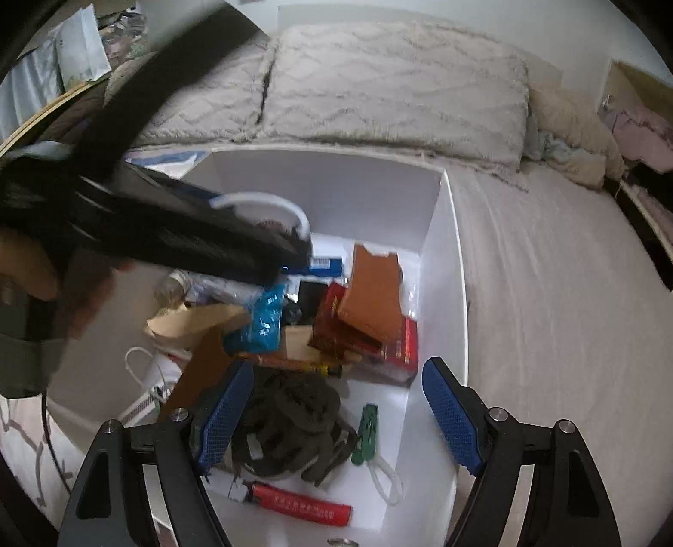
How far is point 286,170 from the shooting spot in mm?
270

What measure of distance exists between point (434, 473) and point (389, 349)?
10.7cm

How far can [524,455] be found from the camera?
0.05 meters

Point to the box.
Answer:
[444,253]

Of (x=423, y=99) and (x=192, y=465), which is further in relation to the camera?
(x=423, y=99)

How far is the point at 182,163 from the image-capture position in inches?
16.24

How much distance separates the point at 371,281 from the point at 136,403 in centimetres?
24.2

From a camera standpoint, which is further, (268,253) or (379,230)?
(379,230)

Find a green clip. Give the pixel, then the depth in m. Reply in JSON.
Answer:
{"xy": [367, 434], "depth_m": 0.168}

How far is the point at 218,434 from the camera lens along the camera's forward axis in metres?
0.07

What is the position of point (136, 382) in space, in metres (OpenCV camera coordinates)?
(-0.199, 0.104, 0.190)

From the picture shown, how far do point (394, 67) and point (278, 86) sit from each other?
0.29 meters

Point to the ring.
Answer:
(268, 200)

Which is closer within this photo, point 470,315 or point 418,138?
point 470,315

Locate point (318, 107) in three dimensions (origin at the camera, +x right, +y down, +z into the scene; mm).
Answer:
(-42, -385, 527)

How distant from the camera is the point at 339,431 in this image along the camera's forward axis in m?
0.15

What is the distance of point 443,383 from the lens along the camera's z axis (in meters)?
0.09

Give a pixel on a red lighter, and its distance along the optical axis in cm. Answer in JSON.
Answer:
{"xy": [302, 505], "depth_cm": 13.8}

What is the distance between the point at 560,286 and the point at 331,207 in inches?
14.18

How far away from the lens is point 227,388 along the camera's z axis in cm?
8.3

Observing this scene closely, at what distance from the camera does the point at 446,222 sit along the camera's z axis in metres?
0.20
